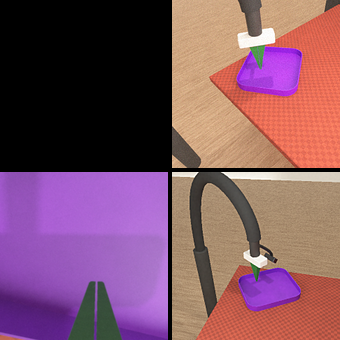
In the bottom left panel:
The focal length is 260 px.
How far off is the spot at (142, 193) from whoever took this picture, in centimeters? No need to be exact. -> 13 cm
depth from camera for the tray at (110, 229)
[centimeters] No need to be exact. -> 14 cm
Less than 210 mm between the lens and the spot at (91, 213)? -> yes
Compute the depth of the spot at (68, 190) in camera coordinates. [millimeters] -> 131 mm
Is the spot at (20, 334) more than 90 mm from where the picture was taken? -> yes
